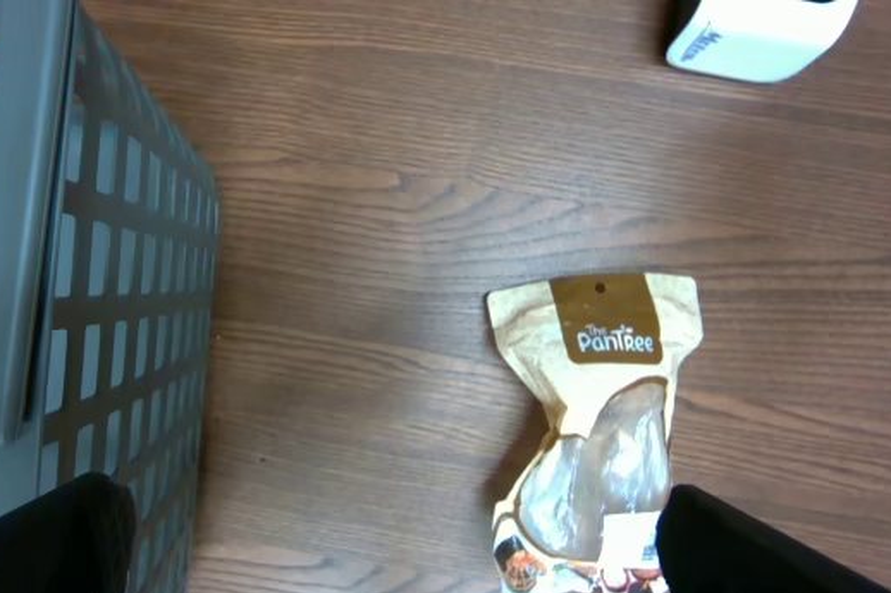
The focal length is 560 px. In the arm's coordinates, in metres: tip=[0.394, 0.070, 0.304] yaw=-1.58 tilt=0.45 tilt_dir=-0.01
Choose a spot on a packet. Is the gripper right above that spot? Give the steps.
Packet: pixel (597, 332)
Going straight down, the gripper lands at: (389, 353)
Gap right in the picture ≈ 0.140 m
Gap up in the picture ≈ 0.018 m
Picture right, in the arm's axes = (cos(yaw), sin(yaw)) = (cos(-1.58), sin(-1.58)) = (-0.009, -1.000)
Picture up, in the arm's axes = (-sin(yaw), cos(yaw)) = (1.000, -0.009)
Move = gap right * picture right + gap up * picture up = 0.140 * (-0.009, -1.000) + 0.018 * (1.000, -0.009) = (0.017, -0.140) m
Goal = tip + move = (0.394, 0.070) + (0.017, -0.140) = (0.411, -0.070) m
Distance to move = sqrt(0.017^2 + (-0.140)^2) = 0.141 m
Lined up (within 0.02 m)? 0.141 >= 0.02, so no
